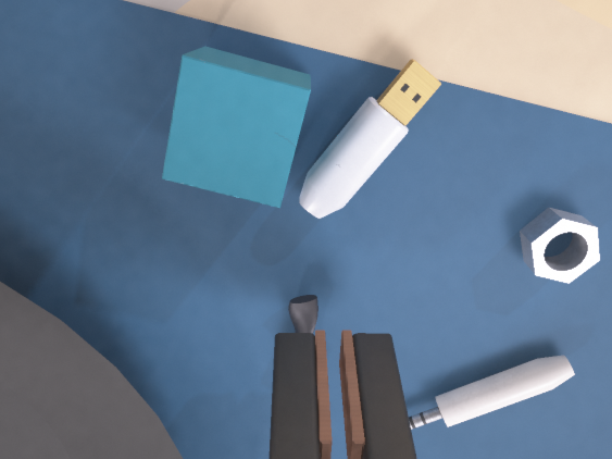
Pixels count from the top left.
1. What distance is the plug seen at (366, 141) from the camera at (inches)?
4.7
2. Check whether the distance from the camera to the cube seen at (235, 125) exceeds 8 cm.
yes
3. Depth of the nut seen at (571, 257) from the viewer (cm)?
14.0
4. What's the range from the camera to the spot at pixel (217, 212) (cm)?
13.9
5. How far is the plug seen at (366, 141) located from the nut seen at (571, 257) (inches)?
2.6
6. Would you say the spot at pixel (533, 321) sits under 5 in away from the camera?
no
